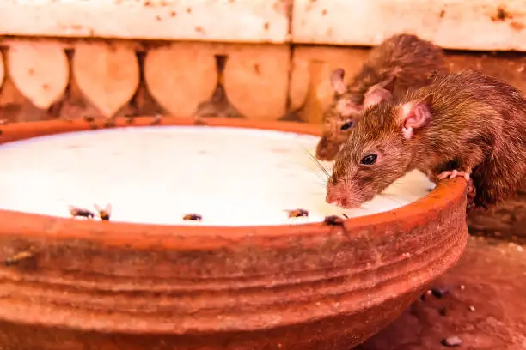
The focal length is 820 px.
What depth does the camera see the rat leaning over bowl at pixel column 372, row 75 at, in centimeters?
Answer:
Roughly 44.2 centimetres.
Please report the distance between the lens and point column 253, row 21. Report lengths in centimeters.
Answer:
Roughly 47.7 centimetres.
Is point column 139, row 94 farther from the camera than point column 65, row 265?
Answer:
Yes.
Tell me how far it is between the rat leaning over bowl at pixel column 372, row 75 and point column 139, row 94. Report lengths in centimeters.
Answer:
Roughly 15.4 centimetres.
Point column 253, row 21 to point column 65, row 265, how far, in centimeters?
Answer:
Roughly 25.5 centimetres.
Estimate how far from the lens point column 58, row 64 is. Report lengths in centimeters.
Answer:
Roughly 51.0 centimetres.
